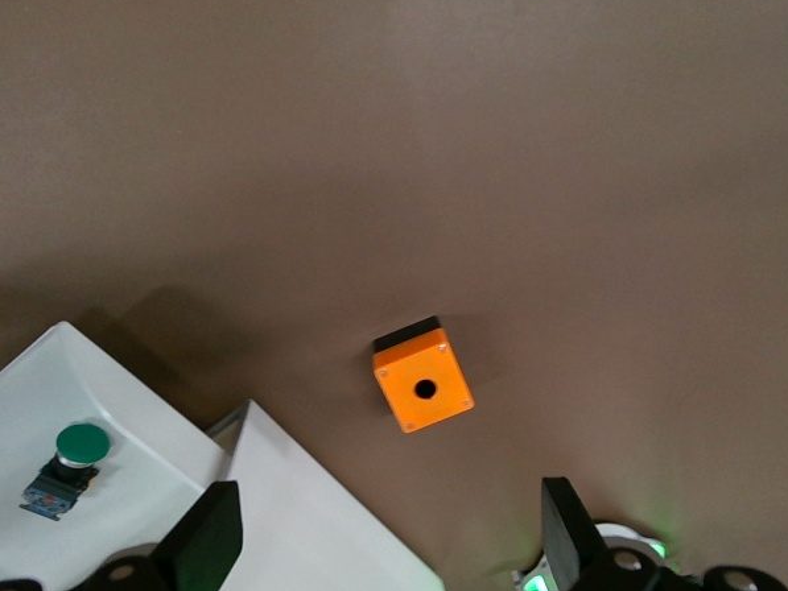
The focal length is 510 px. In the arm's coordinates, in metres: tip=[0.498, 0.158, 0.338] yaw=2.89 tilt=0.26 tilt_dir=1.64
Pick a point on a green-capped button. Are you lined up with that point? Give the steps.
Green-capped button: pixel (83, 443)
Spot straight below the gripper: (379, 235)
Offset right in the image ~ -0.271 m
Offset up in the image ~ -0.164 m
Image right, in the arm's axes = (cos(yaw), sin(yaw)) = (cos(2.89), sin(2.89)) = (-0.969, 0.249)
Image up, in the arm's axes = (-sin(yaw), cos(yaw)) = (-0.249, -0.969)
Move = offset right * image right + offset up * image up = -0.271 * (-0.969, 0.249) + (-0.164) * (-0.249, -0.969) = (0.303, 0.091) m
Goal = tip + move = (0.498, 0.158) + (0.303, 0.091) = (0.801, 0.249) m
Length of the move = sqrt(0.303**2 + 0.091**2) = 0.316 m
Lined up (within 0.02 m)? 0.316 >= 0.02, so no
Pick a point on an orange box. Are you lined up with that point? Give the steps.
Orange box: pixel (420, 379)
Spot straight below the gripper: (379, 235)
Offset right in the image ~ 0.033 m
Offset up in the image ~ -0.124 m
Image right, in the arm's axes = (cos(yaw), sin(yaw)) = (cos(2.89), sin(2.89)) = (-0.969, 0.249)
Image up, in the arm's axes = (-sin(yaw), cos(yaw)) = (-0.249, -0.969)
Move = offset right * image right + offset up * image up = 0.033 * (-0.969, 0.249) + (-0.124) * (-0.249, -0.969) = (-0.001, 0.128) m
Goal = tip + move = (0.498, 0.158) + (-0.001, 0.128) = (0.497, 0.286) m
Length of the move = sqrt((-0.001)**2 + 0.128**2) = 0.128 m
Lined up (within 0.02 m)? 0.128 >= 0.02, so no
